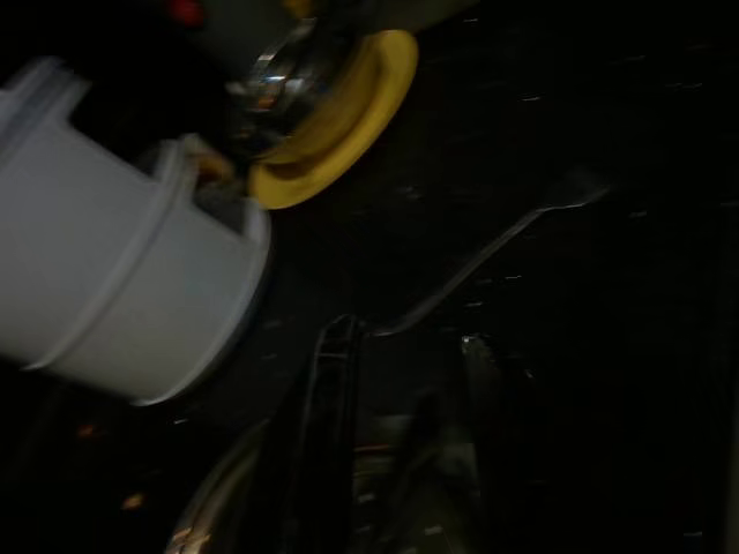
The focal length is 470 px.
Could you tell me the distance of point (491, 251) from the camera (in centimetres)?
27.1

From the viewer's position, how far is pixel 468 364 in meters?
0.096

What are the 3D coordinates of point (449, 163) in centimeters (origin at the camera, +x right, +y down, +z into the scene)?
(5.7, -7.7, 33.7)

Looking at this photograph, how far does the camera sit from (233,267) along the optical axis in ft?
1.360

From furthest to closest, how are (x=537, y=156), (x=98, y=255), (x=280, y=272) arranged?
(x=280, y=272), (x=98, y=255), (x=537, y=156)

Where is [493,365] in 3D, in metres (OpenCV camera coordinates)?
(0.024, 0.018, 0.092)

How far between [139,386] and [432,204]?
0.305m

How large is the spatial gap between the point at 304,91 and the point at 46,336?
0.931 feet

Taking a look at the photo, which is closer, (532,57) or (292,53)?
(532,57)

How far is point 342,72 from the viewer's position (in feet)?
1.377

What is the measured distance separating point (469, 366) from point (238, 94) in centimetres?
47.8

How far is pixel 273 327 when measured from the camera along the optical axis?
15.49 inches

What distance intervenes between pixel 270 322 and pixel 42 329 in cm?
16.9

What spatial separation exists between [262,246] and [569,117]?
0.282 m

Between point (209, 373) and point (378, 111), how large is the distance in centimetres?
28.0

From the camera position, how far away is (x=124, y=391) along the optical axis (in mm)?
433

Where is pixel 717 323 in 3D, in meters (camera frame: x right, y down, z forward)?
(0.134, 0.020, 0.179)

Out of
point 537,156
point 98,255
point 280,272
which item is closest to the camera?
point 537,156

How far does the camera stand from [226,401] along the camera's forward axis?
0.387 metres

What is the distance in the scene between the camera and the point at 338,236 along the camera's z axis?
0.391 m

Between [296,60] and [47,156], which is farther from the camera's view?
[296,60]

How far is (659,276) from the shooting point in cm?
20.1

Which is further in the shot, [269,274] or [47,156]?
[269,274]
